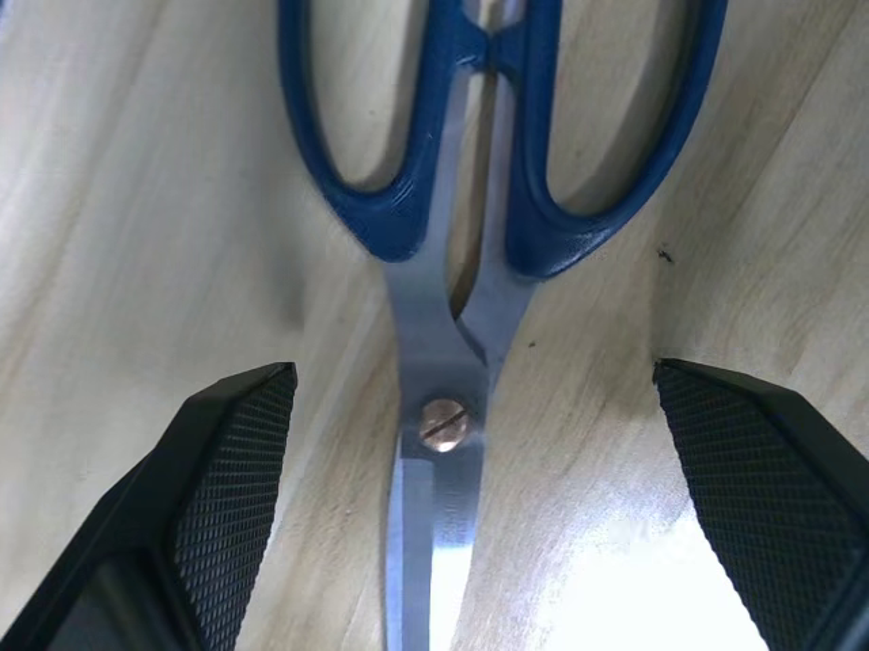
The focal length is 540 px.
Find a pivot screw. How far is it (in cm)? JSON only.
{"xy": [444, 423], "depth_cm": 10.7}
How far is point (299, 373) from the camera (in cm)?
11.5
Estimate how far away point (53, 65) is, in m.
0.11
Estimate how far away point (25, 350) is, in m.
0.12
